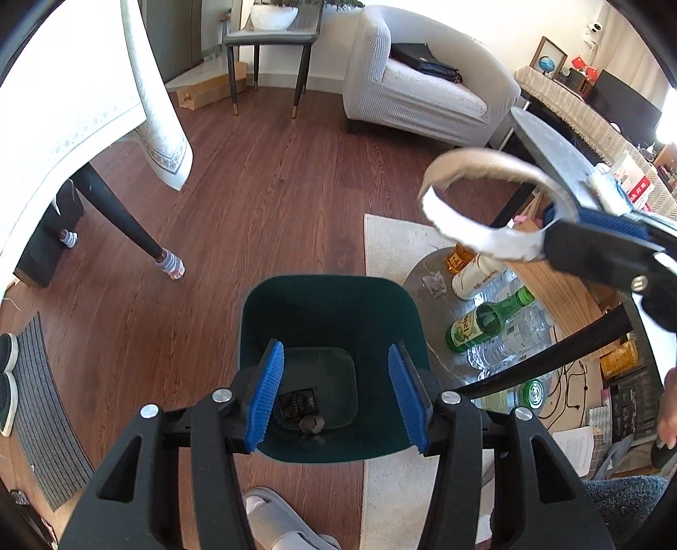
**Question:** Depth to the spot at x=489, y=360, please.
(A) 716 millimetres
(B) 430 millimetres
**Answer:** B

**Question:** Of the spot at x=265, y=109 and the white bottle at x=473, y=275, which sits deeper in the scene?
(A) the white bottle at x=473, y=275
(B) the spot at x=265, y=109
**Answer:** B

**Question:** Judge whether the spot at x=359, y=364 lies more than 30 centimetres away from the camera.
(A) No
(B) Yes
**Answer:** B

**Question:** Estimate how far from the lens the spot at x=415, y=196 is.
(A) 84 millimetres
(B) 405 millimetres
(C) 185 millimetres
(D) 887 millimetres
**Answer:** D

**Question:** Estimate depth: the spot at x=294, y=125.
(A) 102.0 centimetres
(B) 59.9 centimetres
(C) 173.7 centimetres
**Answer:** A

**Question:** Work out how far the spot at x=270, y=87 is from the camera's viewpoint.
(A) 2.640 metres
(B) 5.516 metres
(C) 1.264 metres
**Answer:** C

